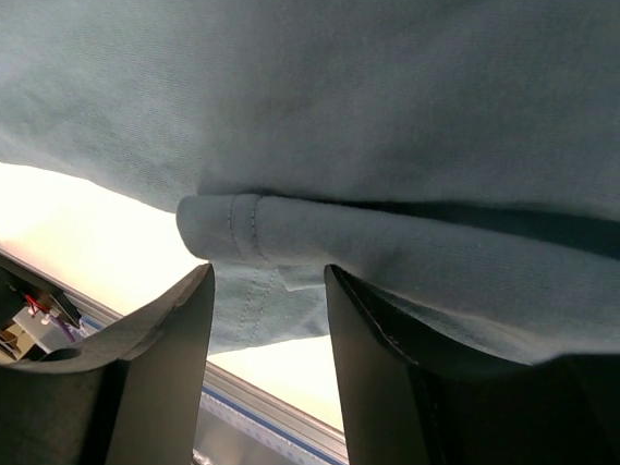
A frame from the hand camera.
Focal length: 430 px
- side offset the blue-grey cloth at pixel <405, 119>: 0.030 m to the right
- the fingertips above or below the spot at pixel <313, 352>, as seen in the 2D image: above
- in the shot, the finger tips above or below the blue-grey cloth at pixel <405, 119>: below
